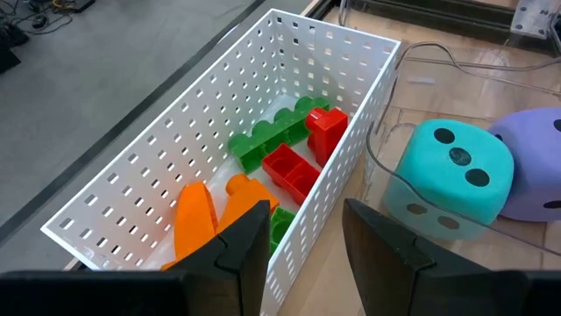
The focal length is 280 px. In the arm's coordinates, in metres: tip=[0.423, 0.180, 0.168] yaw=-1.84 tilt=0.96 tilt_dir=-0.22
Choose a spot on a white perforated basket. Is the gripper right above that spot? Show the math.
White perforated basket: pixel (176, 167)
Spot straight below the gripper: (308, 295)
Error right in the image ≈ -0.118 m
Error up in the image ≈ 0.101 m
Image right, in the arm's axes = (cos(yaw), sin(yaw)) = (cos(-1.84), sin(-1.84)) = (-0.266, -0.964)
Image up, in the arm's axes = (-sin(yaw), cos(yaw)) = (0.964, -0.266)
Move = error right · image right + error up · image up = -0.118 · (-0.266, -0.964) + 0.101 · (0.964, -0.266) = (0.129, 0.087) m
Target = tip + move = (0.423, 0.180) + (0.129, 0.087) = (0.552, 0.267) m
Distance to move = √(0.129² + 0.087²) = 0.156 m
Lined up (within 0.02 m)? 0.156 ≥ 0.02, so no
